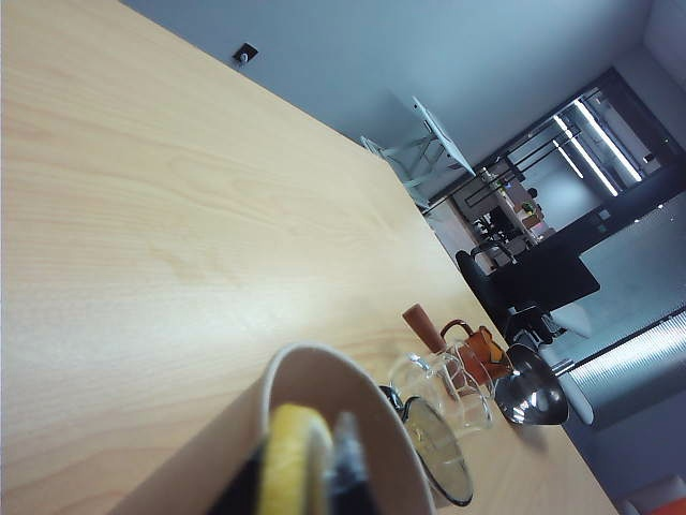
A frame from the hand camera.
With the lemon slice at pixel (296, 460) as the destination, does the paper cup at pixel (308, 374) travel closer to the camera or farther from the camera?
Closer.
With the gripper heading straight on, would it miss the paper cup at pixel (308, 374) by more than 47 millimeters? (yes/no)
No.
